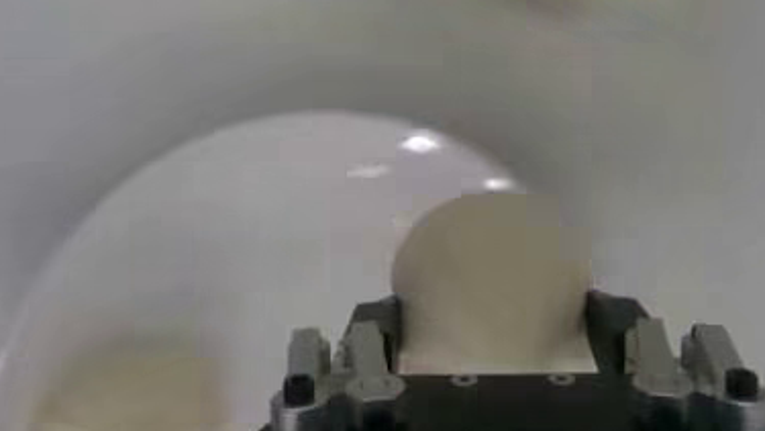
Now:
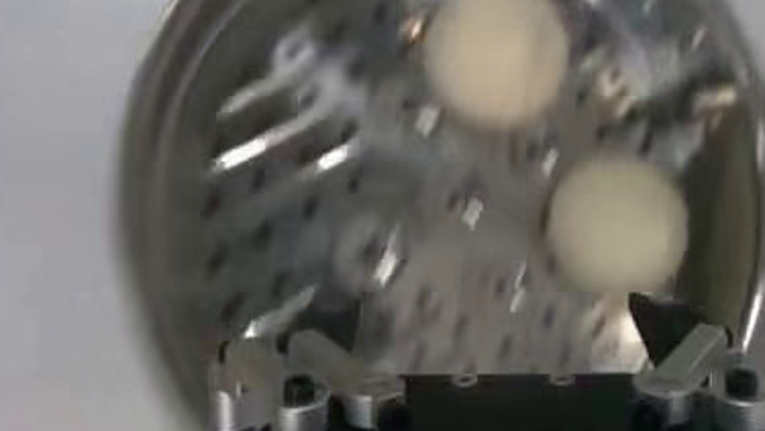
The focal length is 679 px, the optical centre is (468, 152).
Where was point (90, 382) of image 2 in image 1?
out of view
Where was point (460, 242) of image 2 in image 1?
out of view
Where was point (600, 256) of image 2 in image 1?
out of view
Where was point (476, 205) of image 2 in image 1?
out of view
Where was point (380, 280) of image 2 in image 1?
out of view
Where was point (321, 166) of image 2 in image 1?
out of view
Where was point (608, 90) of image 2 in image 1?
out of view
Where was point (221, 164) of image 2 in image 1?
out of view
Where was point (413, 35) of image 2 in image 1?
out of view
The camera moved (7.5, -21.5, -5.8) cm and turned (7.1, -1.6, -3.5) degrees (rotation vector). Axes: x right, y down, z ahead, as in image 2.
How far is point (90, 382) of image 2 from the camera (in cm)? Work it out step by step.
Match in image 1: out of view, so can't triangulate
Depth by eye ≈ 41.2 cm
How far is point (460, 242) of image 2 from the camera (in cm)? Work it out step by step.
Match in image 1: out of view, so can't triangulate
Depth by eye ≈ 33.7 cm
